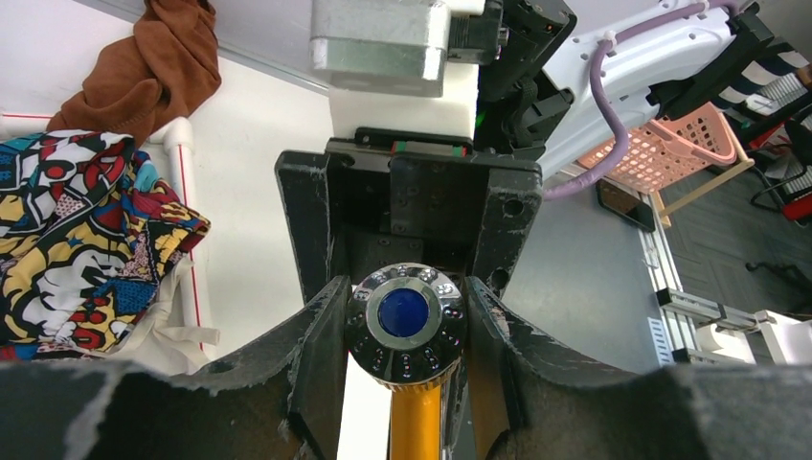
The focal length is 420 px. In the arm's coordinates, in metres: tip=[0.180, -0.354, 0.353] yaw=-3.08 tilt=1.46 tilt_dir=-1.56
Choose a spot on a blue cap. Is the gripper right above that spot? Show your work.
Blue cap: at (410, 313)
Going straight down, the gripper lands at: (285, 419)
Gap right in the image ≈ -0.013 m (measured parallel to the ground, though from here the point appears right of the landing spot)
Gap up in the image ≈ -0.025 m (measured parallel to the ground, though from here the point appears above the landing spot)
Image right, in the arm's axes = (cos(yaw), sin(yaw)) = (cos(-3.08), sin(-3.08)) = (-0.998, -0.062)
Image up, in the arm's axes = (-sin(yaw), cos(yaw)) = (0.062, -0.998)
Move = gap right * image right + gap up * image up = -0.013 * (-0.998, -0.062) + (-0.025) * (0.062, -0.998) = (0.011, 0.026) m
New position = tip + move = (0.180, -0.354) + (0.011, 0.026) = (0.191, -0.328) m
Length of the move = sqrt(0.011^2 + 0.026^2) = 0.028 m
Lined up (within 0.02 m)? 0.028 >= 0.02, so no
